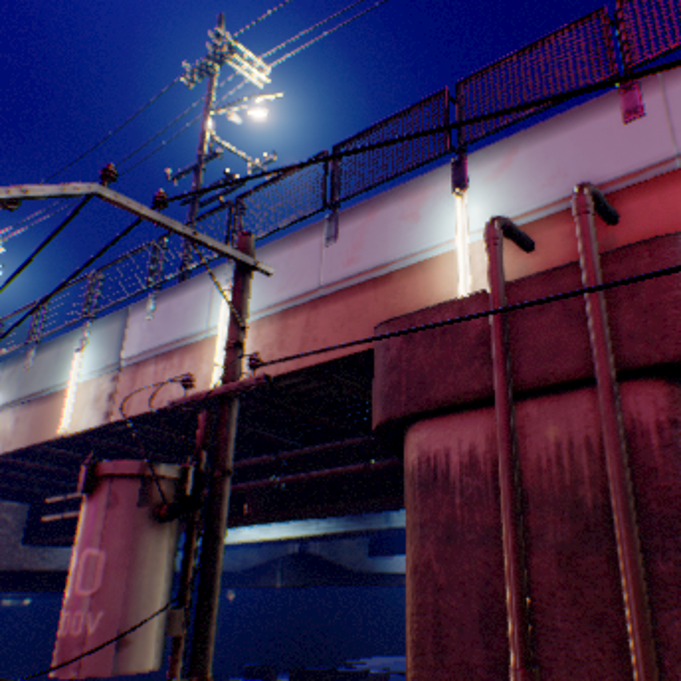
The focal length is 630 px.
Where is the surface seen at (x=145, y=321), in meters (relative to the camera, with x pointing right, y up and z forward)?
(-3.86, 0.42, 13.72)

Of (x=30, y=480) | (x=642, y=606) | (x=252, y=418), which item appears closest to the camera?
(x=642, y=606)

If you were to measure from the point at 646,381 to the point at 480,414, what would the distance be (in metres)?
1.80

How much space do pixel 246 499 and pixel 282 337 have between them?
616 cm

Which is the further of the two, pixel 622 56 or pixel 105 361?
pixel 105 361

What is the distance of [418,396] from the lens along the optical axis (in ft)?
23.7

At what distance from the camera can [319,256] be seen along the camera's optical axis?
10.5 m

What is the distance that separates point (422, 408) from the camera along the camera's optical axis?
281 inches

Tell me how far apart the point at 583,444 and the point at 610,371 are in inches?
30.2

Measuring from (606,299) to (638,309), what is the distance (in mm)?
345

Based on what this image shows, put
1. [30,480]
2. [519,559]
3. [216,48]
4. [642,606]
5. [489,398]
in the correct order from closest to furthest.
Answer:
[642,606] → [519,559] → [489,398] → [216,48] → [30,480]

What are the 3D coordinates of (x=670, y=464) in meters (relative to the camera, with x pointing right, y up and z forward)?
(2.90, -1.09, 5.22)

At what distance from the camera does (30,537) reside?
860 inches

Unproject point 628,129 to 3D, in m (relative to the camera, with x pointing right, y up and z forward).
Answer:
(3.49, 2.56, 7.15)

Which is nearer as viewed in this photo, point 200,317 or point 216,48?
point 200,317

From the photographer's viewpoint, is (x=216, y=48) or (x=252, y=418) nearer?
(x=252, y=418)

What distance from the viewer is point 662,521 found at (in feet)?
16.8

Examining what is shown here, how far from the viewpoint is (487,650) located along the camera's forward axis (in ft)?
19.4

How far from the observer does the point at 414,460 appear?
716 cm

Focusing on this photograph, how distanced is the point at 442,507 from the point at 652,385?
2.53m

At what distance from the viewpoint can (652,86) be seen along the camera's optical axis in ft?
23.2

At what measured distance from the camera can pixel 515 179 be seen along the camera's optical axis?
8.13 m

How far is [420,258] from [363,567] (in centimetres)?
2687
